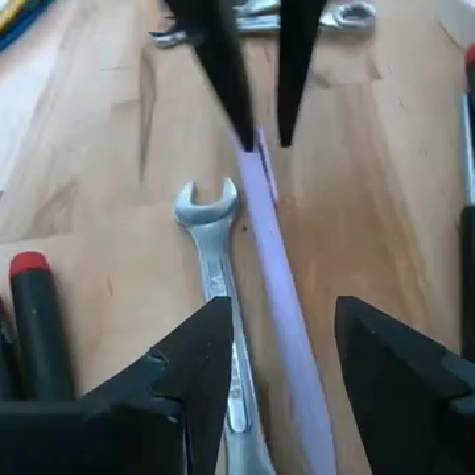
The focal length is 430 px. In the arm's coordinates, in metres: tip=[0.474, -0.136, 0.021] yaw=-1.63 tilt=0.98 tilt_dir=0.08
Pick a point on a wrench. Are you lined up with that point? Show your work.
Wrench: at (205, 219)
Where the gripper would land, going straight down: (300, 347)
Offset right in the picture ≈ -0.031 m
Offset up in the picture ≈ 0.050 m
Picture right, in the arm's axes = (cos(yaw), sin(yaw)) = (cos(-1.63), sin(-1.63)) = (-0.059, -0.998)
Picture up, in the arm's axes = (-sin(yaw), cos(yaw)) = (0.998, -0.059)
Move = offset right × picture right + offset up × picture up = -0.031 × (-0.059, -0.998) + 0.050 × (0.998, -0.059) = (0.052, 0.028) m
Target = tip + move = (0.474, -0.136) + (0.052, 0.028) = (0.526, -0.108) m
Distance to move = √(0.052² + 0.028²) = 0.059 m
Lined up (within 0.02 m)? 0.059 ≥ 0.02, so no
